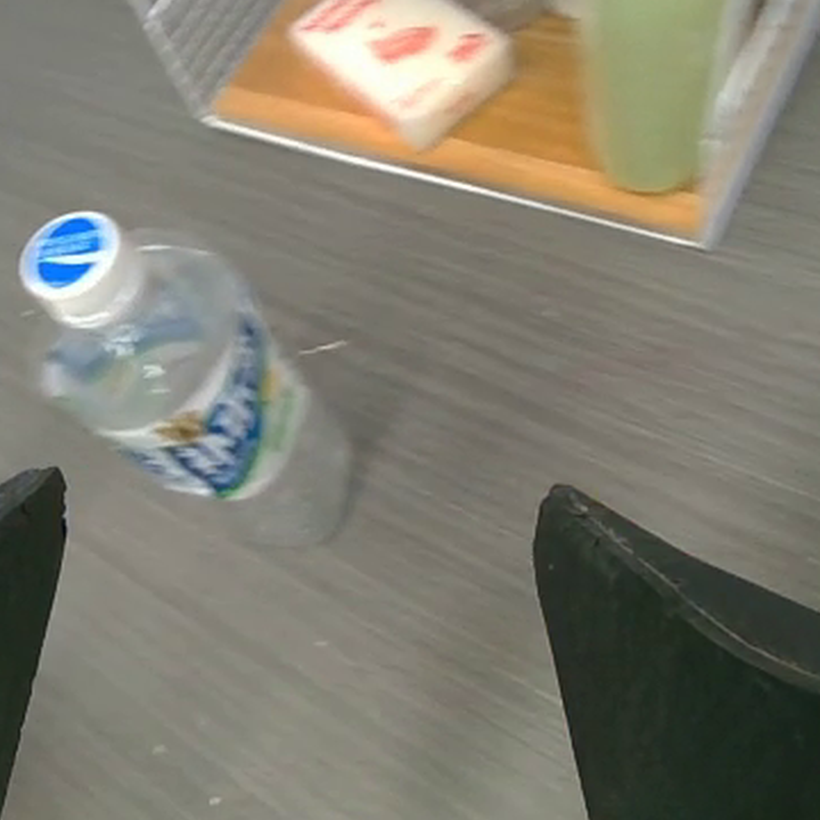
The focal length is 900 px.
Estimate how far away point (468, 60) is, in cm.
44.9
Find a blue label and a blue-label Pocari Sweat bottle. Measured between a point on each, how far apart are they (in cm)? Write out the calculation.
Blue label: pixel (67, 253), depth ~ 25.5 cm
Blue-label Pocari Sweat bottle: pixel (162, 358), depth ~ 27.6 cm
Gap in the image plane ~ 3.8 cm
Depth gap = 27.6 - 25.5 = 2.1 cm
Straight-line distance = sqrt(gap in the image plane**2 + depth gap**2) = sqrt(3.8**2 + 2.1**2) = 4.3 cm
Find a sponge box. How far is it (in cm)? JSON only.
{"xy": [422, 60], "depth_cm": 45.7}
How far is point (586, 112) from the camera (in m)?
0.45
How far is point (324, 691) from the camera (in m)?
0.38
